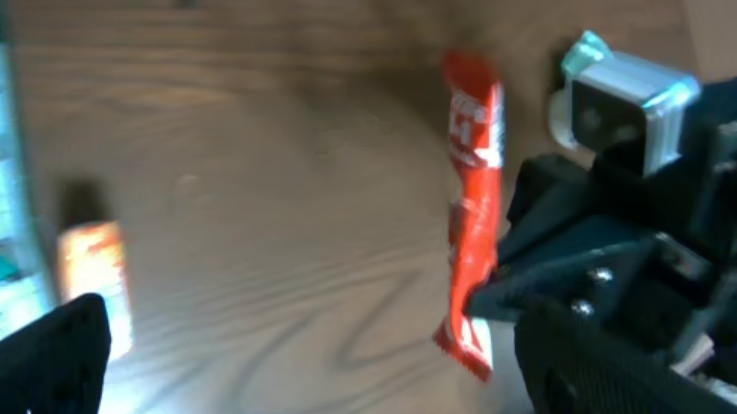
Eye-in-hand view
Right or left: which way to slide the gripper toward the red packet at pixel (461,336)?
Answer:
Right.
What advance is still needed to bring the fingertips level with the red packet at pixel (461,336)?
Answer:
3.4 inches.
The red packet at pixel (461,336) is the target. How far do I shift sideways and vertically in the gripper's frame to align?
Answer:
Right 2.7 inches / down 3.8 inches.
